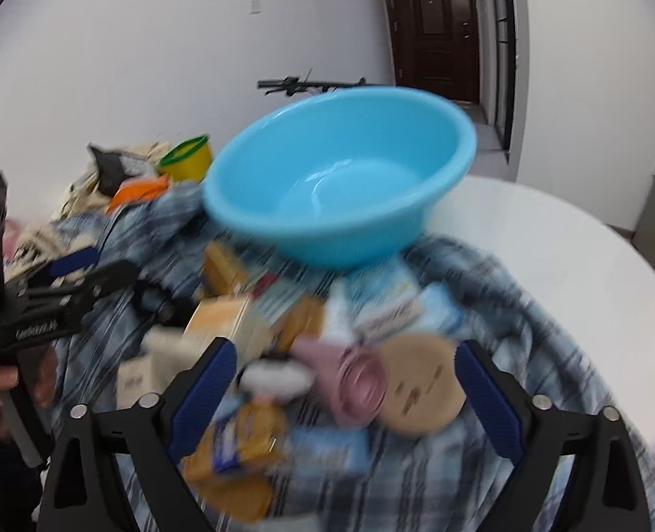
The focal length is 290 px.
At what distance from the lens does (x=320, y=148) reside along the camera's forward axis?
1.200 feet

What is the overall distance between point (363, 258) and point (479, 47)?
13.354ft

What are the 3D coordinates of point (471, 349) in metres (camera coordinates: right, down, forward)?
(0.053, 0.031, 0.094)

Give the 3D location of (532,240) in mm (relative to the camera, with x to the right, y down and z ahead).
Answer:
(268, -33, 305)

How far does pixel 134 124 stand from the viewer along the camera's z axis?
658 millimetres

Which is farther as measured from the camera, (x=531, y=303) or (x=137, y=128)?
(x=137, y=128)

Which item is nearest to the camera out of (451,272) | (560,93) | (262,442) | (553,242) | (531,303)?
(262,442)

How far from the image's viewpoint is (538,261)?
28.0cm

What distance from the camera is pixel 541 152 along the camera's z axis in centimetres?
109.8

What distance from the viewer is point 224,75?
93.1 cm

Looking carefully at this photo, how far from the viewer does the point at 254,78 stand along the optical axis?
1092 mm

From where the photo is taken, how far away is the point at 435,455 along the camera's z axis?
154 millimetres

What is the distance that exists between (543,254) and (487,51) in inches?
134.00

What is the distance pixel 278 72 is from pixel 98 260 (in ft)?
4.525

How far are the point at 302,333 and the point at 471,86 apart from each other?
4.192 m

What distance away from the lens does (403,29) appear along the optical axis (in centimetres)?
273.2

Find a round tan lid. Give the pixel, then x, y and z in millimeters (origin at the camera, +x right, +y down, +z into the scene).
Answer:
[419, 387], at (63, 84, 178)

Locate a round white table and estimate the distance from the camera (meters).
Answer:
[554, 248], 0.288 meters

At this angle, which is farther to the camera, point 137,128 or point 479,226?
point 137,128
